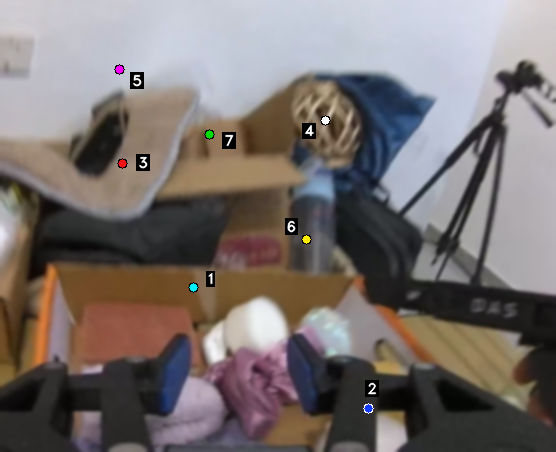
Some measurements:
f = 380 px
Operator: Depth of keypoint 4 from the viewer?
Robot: ~79 cm
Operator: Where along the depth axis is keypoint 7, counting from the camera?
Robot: ~74 cm
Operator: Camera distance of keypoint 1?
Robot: ~35 cm
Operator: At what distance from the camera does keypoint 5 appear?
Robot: ~71 cm
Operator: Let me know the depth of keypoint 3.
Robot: ~46 cm
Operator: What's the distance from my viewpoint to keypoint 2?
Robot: ~7 cm
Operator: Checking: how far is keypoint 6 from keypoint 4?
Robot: ~34 cm
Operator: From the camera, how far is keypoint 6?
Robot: ~57 cm
